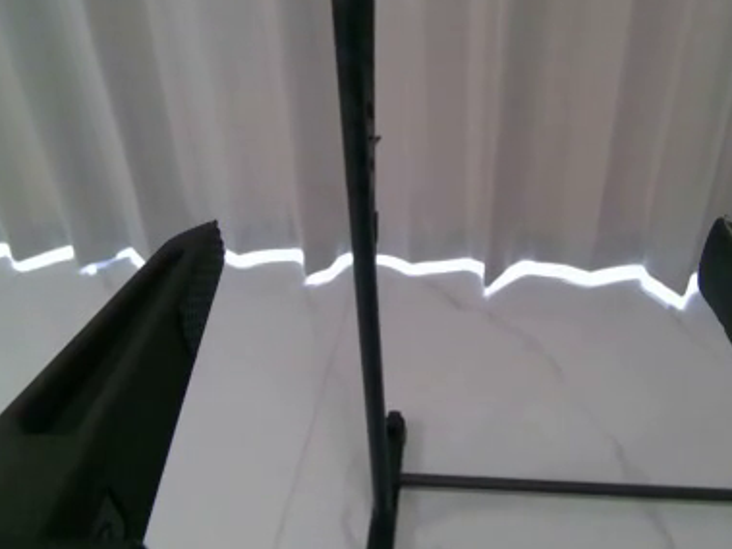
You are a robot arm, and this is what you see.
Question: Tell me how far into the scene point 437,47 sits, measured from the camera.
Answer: 119.4 centimetres.

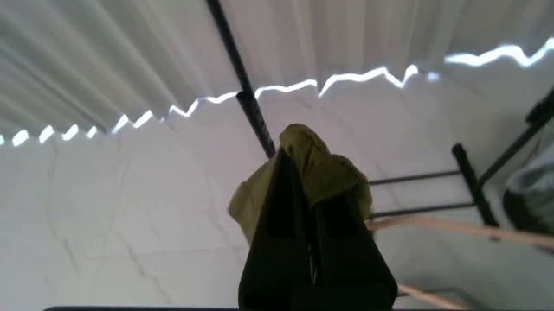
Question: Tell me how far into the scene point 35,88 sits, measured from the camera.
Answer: 139.4 centimetres.

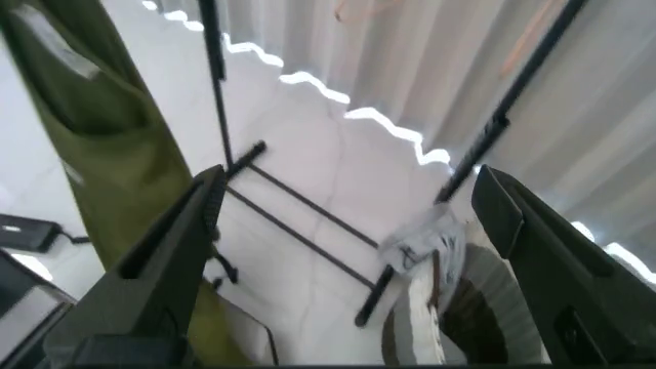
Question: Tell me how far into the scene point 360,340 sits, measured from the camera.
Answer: 102.8 centimetres.

